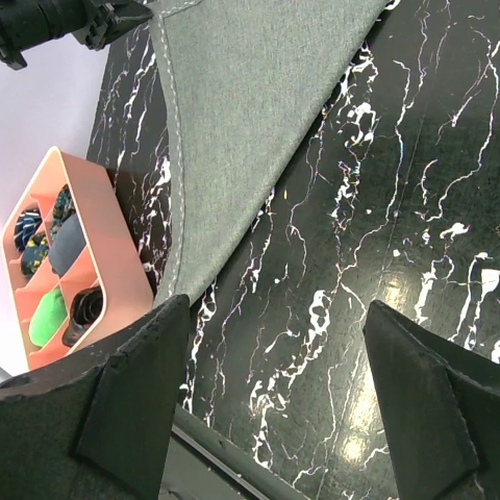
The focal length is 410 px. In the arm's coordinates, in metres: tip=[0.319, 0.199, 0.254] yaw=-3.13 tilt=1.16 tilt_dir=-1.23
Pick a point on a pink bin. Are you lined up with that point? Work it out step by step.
Pink bin: at (109, 263)
Going straight down, the gripper lands at: (450, 316)
Error right in the picture ~ -0.405 m
Error up in the picture ~ 0.079 m
Picture right, in the arm's axes = (cos(yaw), sin(yaw)) = (cos(-3.13), sin(-3.13)) = (-1.000, -0.012)
Picture up, in the arm's axes = (-sin(yaw), cos(yaw)) = (0.012, -1.000)
Move = error right * picture right + error up * picture up = -0.405 * (-1.000, -0.012) + 0.079 * (0.012, -1.000) = (0.406, -0.074) m
New position = tip + move = (0.319, 0.199) + (0.406, -0.074) = (0.725, 0.125) m
Length of the move = sqrt(0.406**2 + (-0.074)**2) = 0.413 m
Lined up (within 0.02 m)? 0.413 >= 0.02, so no
